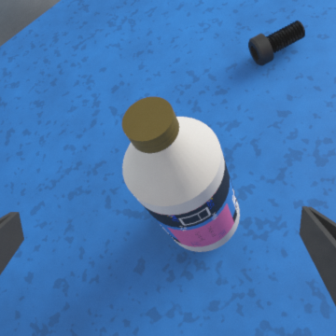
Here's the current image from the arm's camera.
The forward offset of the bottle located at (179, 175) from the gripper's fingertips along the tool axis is 77 millimeters.
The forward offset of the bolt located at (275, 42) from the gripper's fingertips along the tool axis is 274 millimeters.
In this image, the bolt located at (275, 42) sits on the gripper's right.
